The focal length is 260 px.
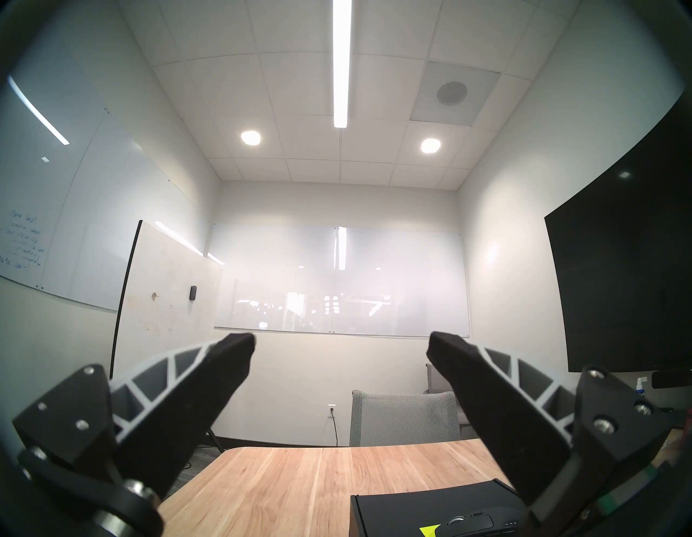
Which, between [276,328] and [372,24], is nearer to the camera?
[372,24]

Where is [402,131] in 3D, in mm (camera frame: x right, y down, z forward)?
(554, -1281, 2409)

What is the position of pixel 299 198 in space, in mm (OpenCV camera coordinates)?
(-539, -834, 3205)

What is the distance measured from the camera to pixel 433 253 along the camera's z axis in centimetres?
299.1

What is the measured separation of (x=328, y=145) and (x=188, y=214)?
159.5 centimetres

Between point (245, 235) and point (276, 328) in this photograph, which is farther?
point (245, 235)

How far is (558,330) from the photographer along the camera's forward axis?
1.516 metres

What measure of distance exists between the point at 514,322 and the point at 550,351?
0.437 m

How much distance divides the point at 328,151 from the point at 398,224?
1.154 m

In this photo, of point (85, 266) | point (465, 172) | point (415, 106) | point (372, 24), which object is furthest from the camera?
point (465, 172)

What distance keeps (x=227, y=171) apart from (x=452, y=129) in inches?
100.41

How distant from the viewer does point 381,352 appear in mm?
2640

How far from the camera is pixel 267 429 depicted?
240.7cm

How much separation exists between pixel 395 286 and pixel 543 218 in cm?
153.6

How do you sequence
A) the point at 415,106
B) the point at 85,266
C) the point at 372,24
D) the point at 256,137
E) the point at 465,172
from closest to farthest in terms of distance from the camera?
the point at 85,266 < the point at 372,24 < the point at 415,106 < the point at 256,137 < the point at 465,172

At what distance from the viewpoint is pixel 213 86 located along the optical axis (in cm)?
195.0

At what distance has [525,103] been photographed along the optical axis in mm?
1845

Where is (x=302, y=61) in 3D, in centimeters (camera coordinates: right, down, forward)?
(-30.4, -151.7, 177.5)

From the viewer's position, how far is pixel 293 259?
2952 millimetres

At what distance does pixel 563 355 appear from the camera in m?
1.436

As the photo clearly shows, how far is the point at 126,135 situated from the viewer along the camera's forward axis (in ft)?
5.262

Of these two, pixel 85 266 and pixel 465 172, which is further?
pixel 465 172

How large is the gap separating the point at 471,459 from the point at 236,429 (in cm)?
243.7
